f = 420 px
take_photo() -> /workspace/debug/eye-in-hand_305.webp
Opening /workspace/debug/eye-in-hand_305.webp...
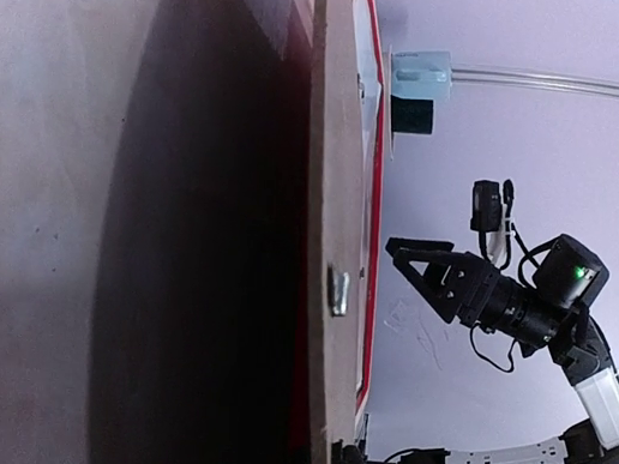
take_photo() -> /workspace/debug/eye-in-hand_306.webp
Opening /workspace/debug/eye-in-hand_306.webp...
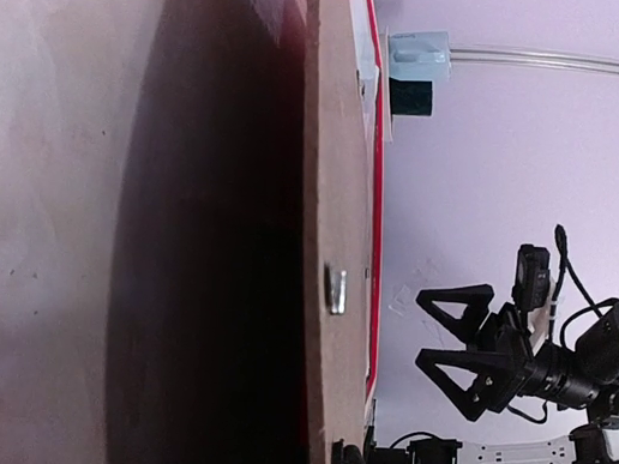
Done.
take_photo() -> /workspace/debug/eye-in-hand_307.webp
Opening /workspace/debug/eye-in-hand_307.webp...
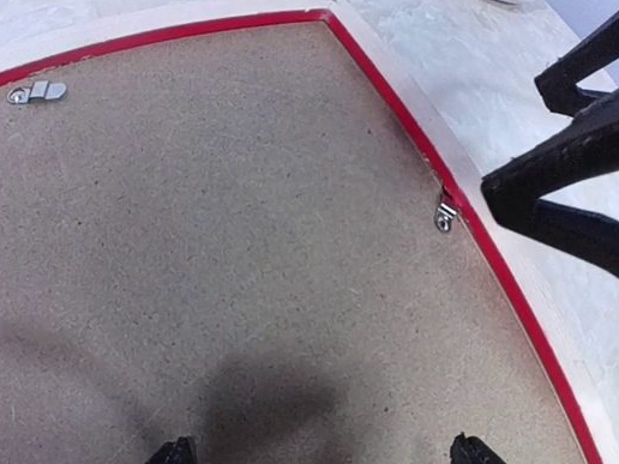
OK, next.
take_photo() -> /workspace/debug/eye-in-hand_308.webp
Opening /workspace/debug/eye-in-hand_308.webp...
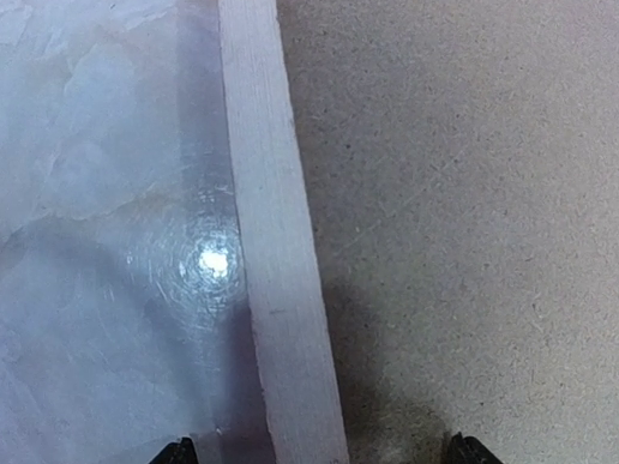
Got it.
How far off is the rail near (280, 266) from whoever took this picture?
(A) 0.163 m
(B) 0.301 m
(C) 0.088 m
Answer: C
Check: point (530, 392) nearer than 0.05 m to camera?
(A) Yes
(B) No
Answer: B
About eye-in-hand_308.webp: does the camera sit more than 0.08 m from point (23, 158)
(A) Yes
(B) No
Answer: A
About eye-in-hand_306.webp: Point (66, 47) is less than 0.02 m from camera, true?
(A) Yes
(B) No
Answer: B
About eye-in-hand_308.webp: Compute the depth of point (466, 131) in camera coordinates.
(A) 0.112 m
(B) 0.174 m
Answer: A
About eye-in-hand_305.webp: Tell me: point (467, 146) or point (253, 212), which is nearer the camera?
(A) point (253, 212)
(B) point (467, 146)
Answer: A
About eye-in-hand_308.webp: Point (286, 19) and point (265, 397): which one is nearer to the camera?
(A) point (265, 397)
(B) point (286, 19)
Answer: A
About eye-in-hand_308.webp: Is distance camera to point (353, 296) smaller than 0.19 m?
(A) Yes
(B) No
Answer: A
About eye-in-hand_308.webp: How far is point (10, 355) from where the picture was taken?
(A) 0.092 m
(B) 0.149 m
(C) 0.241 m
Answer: A
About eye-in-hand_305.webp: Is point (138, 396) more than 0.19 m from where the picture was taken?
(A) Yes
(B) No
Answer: B
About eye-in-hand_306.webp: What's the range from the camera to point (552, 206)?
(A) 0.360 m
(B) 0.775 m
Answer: B
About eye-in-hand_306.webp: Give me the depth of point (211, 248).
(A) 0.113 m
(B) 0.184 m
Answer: A
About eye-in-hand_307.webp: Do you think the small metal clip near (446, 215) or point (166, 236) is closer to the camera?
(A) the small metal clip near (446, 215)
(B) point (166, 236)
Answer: B
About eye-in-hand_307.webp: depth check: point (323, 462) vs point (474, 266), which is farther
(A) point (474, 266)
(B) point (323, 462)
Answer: A
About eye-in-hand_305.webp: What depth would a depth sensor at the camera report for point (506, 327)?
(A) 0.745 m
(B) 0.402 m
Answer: B
